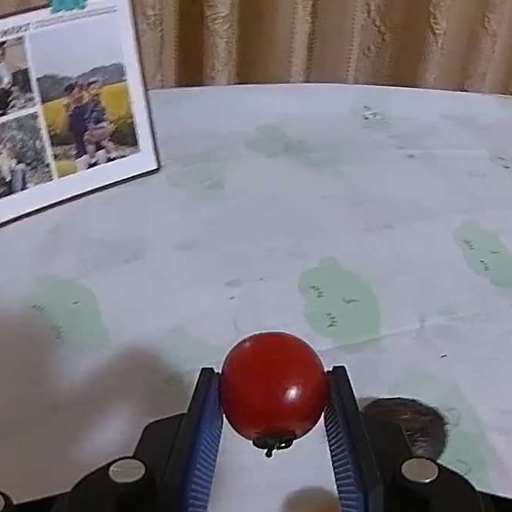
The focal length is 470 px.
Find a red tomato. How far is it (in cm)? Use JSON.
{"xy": [275, 386], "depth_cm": 10.6}
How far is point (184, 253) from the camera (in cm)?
28.2
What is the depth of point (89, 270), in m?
0.266
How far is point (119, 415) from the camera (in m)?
0.196
